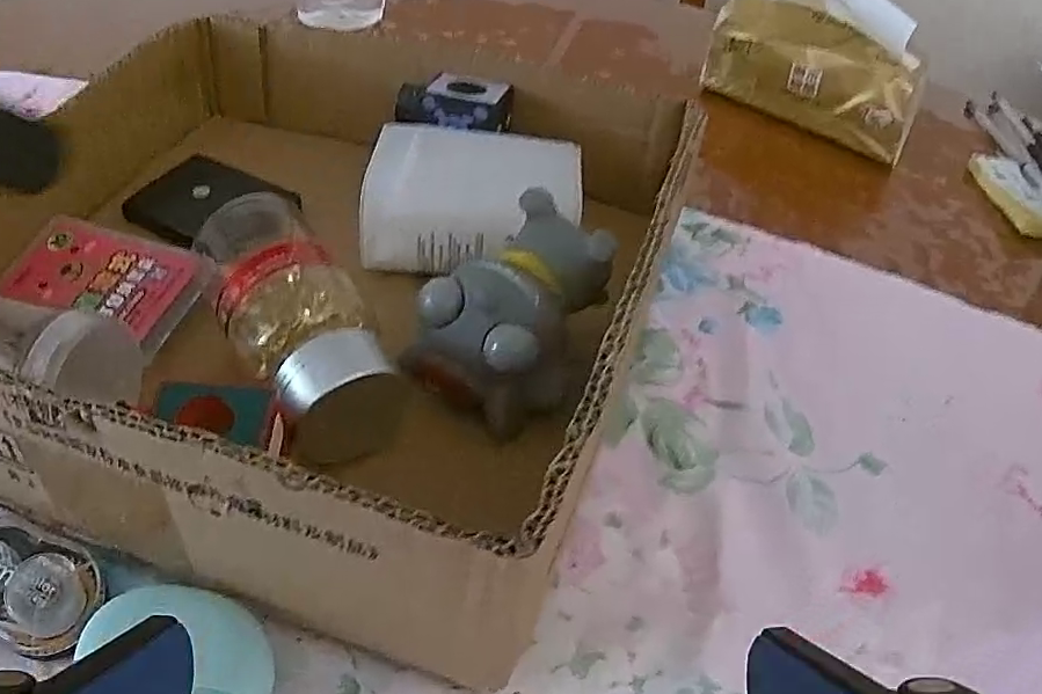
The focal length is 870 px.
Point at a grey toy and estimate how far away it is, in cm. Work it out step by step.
Position in the image: (492, 322)
Opposite edges: (449, 400), (580, 227)
Size in pixels = √((580 − 449)² + (400 − 227)²) = 217 px
Physical size ≈ 7.0 cm
Distance = focal length × physical size / size in pixels = 870 × 7.0 / 217 = 28.1 cm
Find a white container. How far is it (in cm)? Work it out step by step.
Position in the image: (441, 191)
Opposite edges: (362, 195), (581, 211)
Size in pixels = √((581 − 362)² + (211 − 195)²) = 220 px
Physical size ≈ 8.1 cm
Distance = focal length × physical size / size in pixels = 870 × 8.1 / 220 = 32.0 cm
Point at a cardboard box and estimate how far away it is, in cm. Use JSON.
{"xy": [421, 553], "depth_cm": 18.9}
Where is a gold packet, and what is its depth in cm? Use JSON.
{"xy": [788, 60], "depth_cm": 44.8}
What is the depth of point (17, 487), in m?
0.25
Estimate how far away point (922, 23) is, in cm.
105.3
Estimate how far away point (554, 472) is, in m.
0.20
